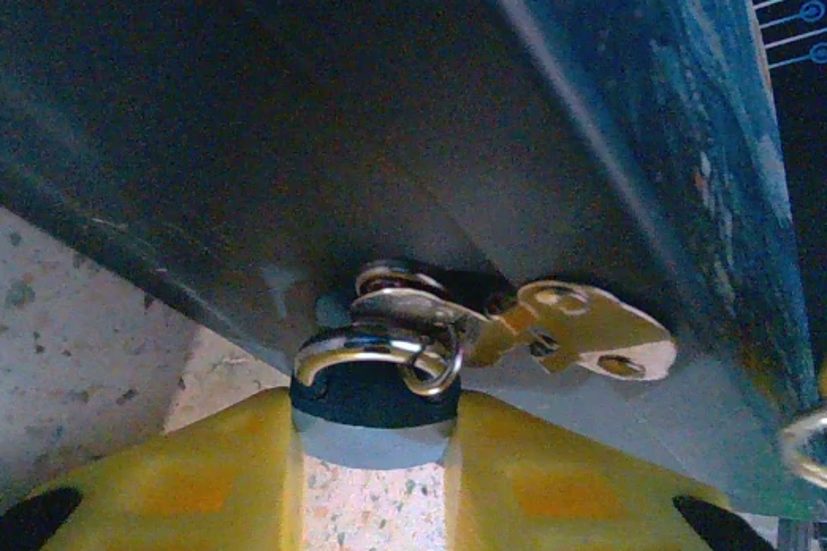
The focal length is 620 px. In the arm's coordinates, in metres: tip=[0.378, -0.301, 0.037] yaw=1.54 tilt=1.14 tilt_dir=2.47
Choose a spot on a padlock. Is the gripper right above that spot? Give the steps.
Padlock: at (374, 380)
Where the gripper would land: (374, 428)
Error right in the image ≈ -0.008 m
Error up in the image ≈ 0.006 m
Image right, in the arm's axes = (cos(yaw), sin(yaw)) = (cos(1.54), sin(1.54)) = (0.031, 1.000)
Image up, in the arm's axes = (-sin(yaw), cos(yaw)) = (-1.000, 0.031)
Move = error right * image right + error up * image up = -0.008 * (0.031, 1.000) + 0.006 * (-1.000, 0.031) = (-0.006, -0.008) m
Target = tip + move = (0.378, -0.301) + (-0.006, -0.008) = (0.372, -0.309) m
Distance to move = sqrt((-0.006)^2 + (-0.008)^2) = 0.010 m
Lined up (within 0.02 m)? 0.010 < 0.02, so yes
